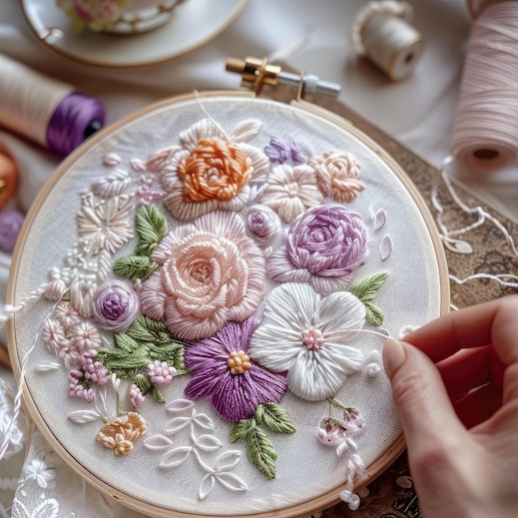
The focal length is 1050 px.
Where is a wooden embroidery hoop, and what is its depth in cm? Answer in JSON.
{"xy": [25, 334], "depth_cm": 42.3}
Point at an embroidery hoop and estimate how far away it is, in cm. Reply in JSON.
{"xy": [169, 484], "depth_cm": 39.7}
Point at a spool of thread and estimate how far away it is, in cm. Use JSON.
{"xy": [26, 100], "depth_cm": 50.2}
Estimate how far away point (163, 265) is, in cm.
41.9
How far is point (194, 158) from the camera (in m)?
0.429
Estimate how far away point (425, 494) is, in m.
0.353
